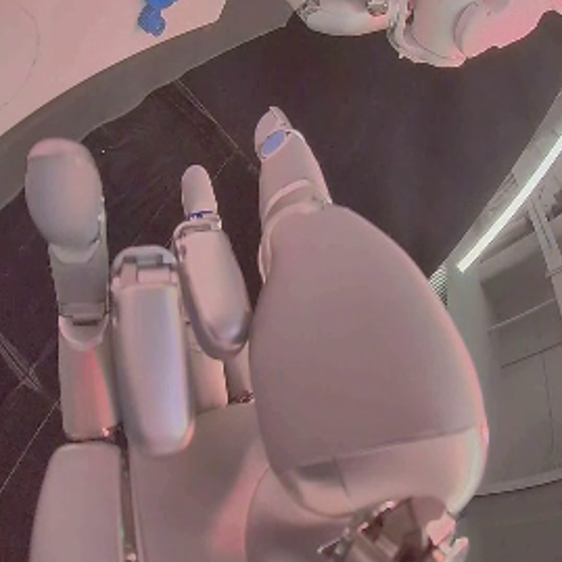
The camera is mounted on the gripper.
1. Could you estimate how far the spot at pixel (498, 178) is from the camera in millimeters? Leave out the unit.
922
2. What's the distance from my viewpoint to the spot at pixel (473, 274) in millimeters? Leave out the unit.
2203
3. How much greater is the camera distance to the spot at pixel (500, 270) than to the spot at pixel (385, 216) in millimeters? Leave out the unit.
1020
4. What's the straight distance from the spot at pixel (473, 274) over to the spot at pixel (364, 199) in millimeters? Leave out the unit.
1766
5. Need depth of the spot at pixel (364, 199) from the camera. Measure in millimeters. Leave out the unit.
1118
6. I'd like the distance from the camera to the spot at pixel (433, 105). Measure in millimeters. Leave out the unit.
834
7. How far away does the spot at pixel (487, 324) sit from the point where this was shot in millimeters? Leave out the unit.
2194
